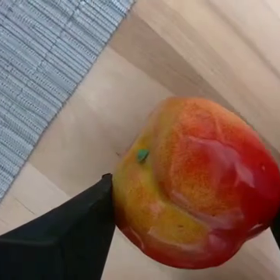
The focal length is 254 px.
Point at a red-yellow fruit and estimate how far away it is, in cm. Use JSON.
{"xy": [195, 183], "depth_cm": 7.9}
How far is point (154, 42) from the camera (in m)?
0.123
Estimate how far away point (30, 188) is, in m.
0.132
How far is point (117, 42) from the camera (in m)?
0.122
